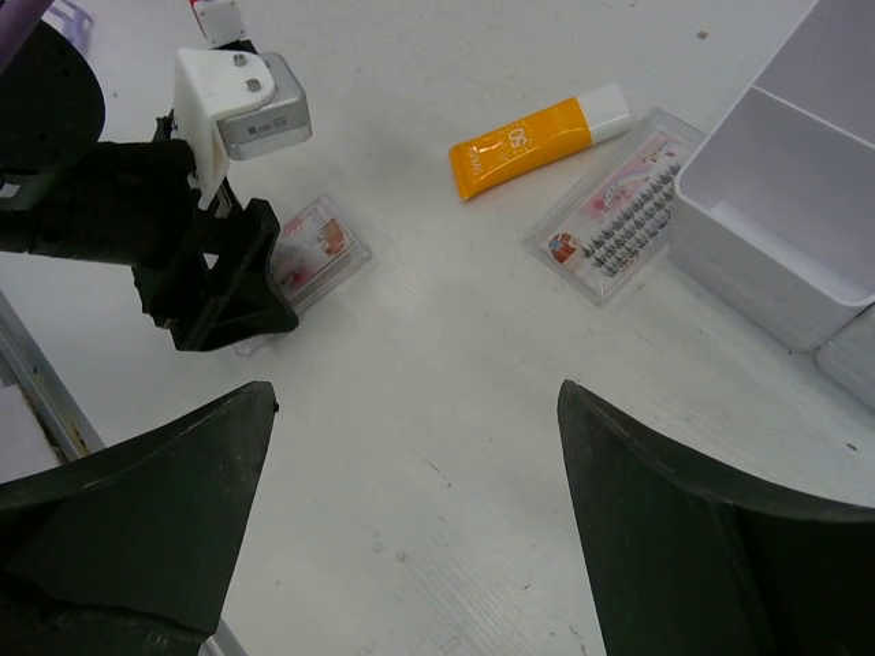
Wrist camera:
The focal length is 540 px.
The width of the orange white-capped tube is 3.6 cm.
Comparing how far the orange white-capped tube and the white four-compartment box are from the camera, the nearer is the white four-compartment box.
